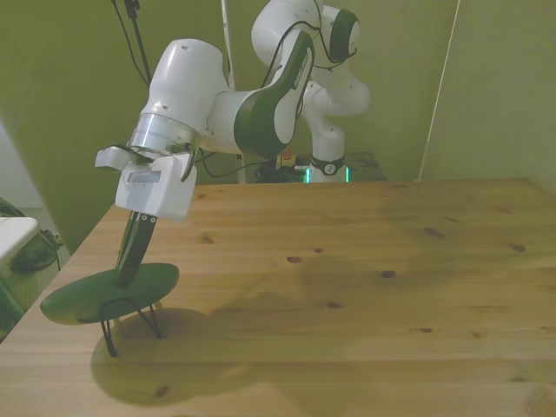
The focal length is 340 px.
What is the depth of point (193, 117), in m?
0.446
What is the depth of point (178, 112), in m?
0.433
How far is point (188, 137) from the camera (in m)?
0.442
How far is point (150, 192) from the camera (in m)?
0.403
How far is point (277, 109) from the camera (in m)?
0.471
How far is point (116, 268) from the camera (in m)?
0.443
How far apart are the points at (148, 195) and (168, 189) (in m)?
0.046
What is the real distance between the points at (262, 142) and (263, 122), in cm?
2.8
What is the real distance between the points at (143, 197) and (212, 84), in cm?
17.9
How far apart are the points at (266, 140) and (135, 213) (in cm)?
20.1
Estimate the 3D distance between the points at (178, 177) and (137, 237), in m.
0.112
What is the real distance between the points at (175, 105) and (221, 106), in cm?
8.0
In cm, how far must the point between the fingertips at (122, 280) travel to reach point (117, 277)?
1.5
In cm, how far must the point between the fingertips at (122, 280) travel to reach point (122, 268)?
2.4
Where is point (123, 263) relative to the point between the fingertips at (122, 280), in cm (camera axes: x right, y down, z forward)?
0.9, -2.4, -1.4
